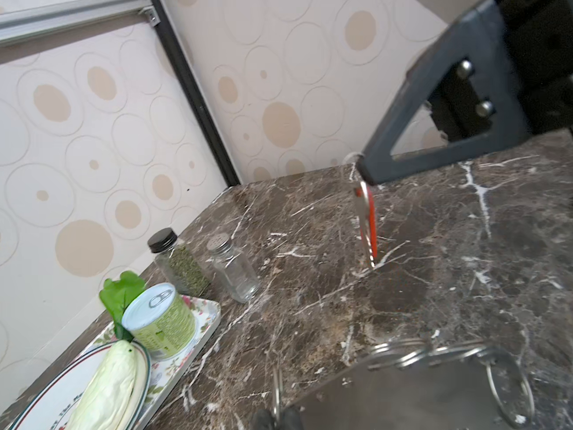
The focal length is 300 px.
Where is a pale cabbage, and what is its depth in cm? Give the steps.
Location: (101, 408)
Edge pixels: (81, 397), (121, 419)
Size in pixels = sqrt((121 - 81)**2 + (419 - 397)**2) = 46 px
Physical size ~ 4.7 cm
Distance from the camera = focal length * physical size / size in pixels = 300 * 4.7 / 46 = 30.7 cm
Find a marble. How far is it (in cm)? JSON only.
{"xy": [505, 265], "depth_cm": 30.1}
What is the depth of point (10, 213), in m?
0.490
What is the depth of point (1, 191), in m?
0.481
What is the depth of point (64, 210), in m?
0.554
